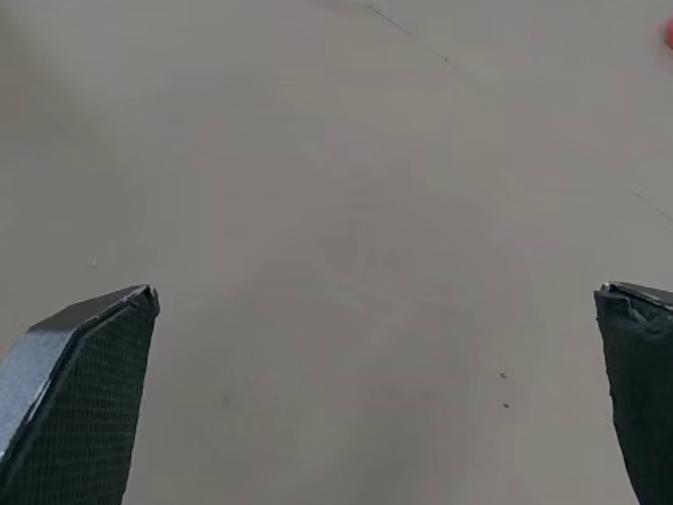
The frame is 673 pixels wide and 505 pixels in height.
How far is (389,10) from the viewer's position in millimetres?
367

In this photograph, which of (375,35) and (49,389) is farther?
(375,35)

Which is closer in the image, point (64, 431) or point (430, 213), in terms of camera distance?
point (64, 431)

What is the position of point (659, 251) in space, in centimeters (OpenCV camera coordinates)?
(15.8, 0.0, 31.0)

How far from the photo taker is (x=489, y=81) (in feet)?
1.168

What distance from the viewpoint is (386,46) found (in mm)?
346

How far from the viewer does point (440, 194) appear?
0.933ft

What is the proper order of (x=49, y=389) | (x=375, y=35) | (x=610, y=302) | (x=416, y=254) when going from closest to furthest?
(x=49, y=389)
(x=610, y=302)
(x=416, y=254)
(x=375, y=35)

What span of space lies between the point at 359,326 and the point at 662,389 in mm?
140

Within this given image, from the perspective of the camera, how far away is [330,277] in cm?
23.1

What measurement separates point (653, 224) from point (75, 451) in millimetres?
319

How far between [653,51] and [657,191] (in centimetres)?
15.7

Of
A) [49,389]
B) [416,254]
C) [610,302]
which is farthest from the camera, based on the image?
[416,254]

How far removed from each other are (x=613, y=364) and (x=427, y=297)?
138mm

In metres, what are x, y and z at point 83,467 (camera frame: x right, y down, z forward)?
(-0.029, 0.025, 0.071)

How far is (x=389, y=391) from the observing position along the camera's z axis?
0.654ft

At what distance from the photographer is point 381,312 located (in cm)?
22.5

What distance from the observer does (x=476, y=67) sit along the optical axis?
0.361 meters

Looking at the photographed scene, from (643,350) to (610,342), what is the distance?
11 millimetres

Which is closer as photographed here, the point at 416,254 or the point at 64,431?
the point at 64,431

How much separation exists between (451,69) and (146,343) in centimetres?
29.5

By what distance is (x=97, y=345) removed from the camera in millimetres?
78

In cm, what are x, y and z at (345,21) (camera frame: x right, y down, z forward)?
(0.5, -12.9, 34.7)
